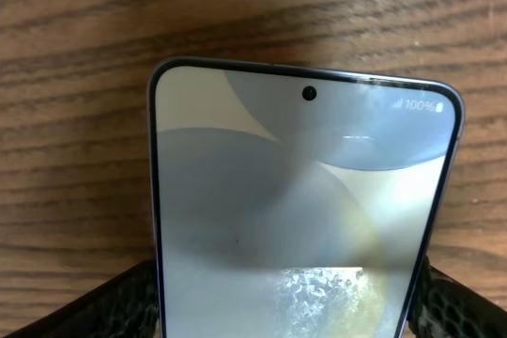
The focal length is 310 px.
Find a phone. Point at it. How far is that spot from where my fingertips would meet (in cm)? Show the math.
Where the fingertips would meet: pixel (286, 277), depth: about 9.5 cm
Phone: pixel (301, 153), depth: about 7.6 cm
Ahead = object depth - fingertip depth = 7.6 - 9.5 = -1.9 cm
Right of the fingertips: about 0.4 cm
Down from the fingertips: about -3.8 cm
Total distance = sqrt(ahead^2 + right^2 + down^2) = sqrt((-1.9)^2 + 0.4^2 + (-3.8)^2) = 4.3 cm
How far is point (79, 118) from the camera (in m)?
0.080
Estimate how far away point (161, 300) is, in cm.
9.1
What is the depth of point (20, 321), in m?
0.103
